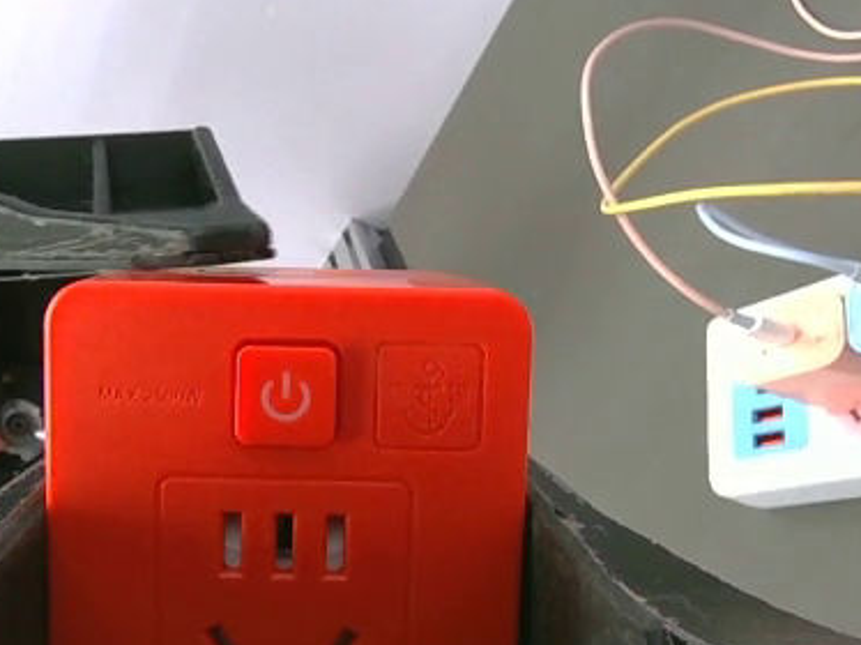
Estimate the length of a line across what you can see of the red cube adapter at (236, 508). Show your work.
True size ≈ 5.8 cm
Edge pixels: (49, 504), (524, 515)
Size in pixels = √((524 − 49)² + (515 − 504)²) = 475 px
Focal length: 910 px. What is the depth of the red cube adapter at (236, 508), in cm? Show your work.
Depth = focal length × true size ÷ size in pixels = 910 × 5.8 ÷ 475 = 11.1 cm
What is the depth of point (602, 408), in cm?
48.2
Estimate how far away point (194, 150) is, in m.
0.19
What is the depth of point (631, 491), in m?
0.44
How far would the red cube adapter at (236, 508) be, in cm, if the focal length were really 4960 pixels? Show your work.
Depth = focal length × true size ÷ size in pixels = 4960 × 5.8 ÷ 475 = 60.6 cm
